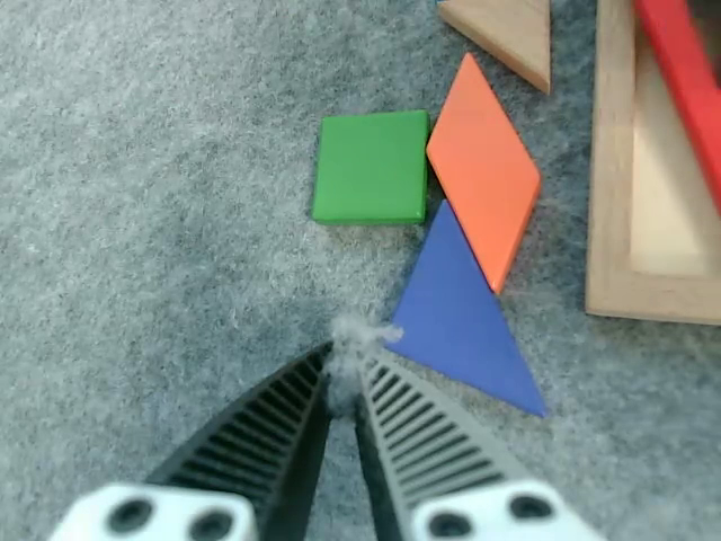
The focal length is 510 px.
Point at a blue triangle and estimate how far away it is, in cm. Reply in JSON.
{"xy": [448, 316], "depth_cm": 14.1}
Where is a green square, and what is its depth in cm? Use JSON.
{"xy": [372, 154], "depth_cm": 16.0}
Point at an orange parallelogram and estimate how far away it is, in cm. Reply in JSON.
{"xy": [487, 171], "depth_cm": 14.6}
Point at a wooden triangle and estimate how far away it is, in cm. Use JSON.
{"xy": [512, 28], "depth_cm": 15.2}
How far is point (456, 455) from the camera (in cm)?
8.8
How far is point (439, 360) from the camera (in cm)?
13.9
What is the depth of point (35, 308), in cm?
21.1
